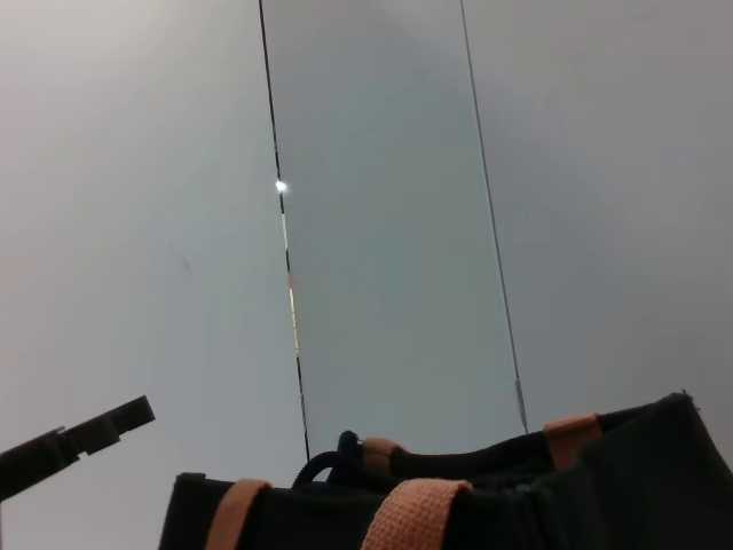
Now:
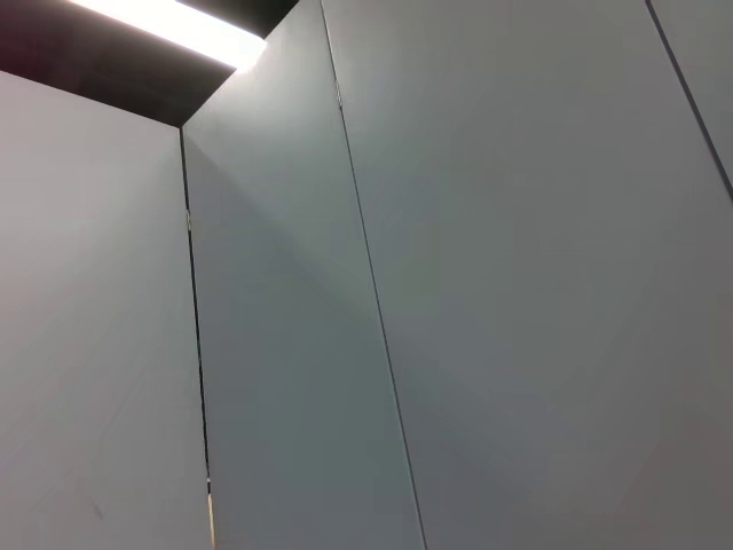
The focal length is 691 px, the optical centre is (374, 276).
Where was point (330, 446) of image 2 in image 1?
[411, 210]
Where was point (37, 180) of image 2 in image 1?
out of view
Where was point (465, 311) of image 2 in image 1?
[569, 61]
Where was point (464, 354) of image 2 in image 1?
[563, 108]
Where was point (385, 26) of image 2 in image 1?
out of view
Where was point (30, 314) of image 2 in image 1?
[108, 72]
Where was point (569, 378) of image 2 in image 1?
[682, 126]
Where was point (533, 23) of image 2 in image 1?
out of view
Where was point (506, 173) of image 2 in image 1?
out of view
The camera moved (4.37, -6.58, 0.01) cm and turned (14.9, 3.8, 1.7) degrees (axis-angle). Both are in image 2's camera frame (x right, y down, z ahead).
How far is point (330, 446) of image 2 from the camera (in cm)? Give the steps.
In image 1: (411, 210)
Lens distortion: small
Corrected for the turn = (411, 210) rotated by (-14.9, -3.8, -1.7) degrees = (366, 391)
Shift in y = 391 − 446 = -55 px
Pixels from centre = 391 − 276 = 115 px
Depth = (focal length × move down − pixels from centre × move ahead) / shift = (691 × (-6.58) − 115 × 0.01) / (-55) = (-4546.78 − 1.15) / (-55) = -4547.93 / (-55) = 82.7 cm
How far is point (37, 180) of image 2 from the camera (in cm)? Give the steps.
In image 1: out of view, so can't triangulate
Estimated depth ≈ 103.5 cm
